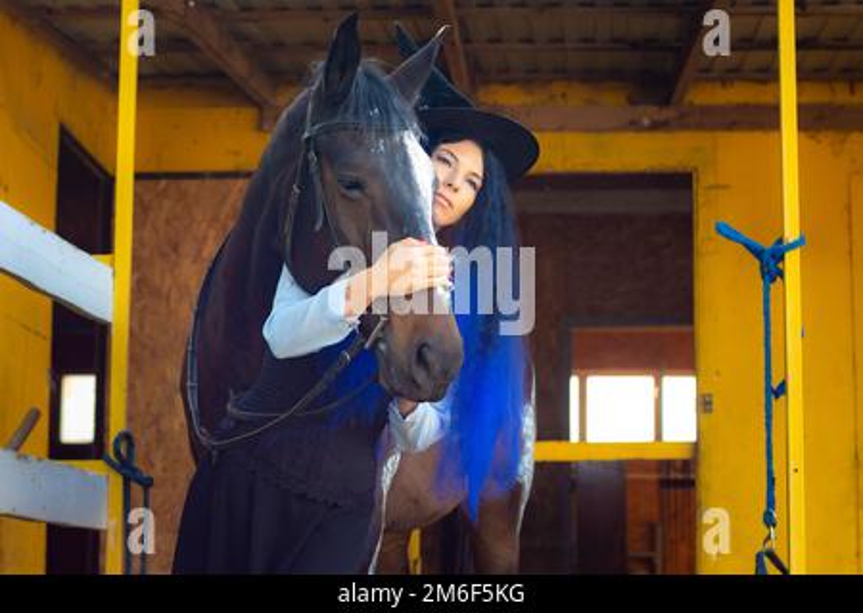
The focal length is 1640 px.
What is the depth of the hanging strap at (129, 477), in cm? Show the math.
Endpoints: (120, 430), (146, 573)
True size ≈ 35.4 cm
Size in pixels = √((146 − 120)² + (573 − 430)²) = 145 px
Depth = focal length × true size ÷ size in pixels = 1640 × 35.4 ÷ 145 = 400.4 cm
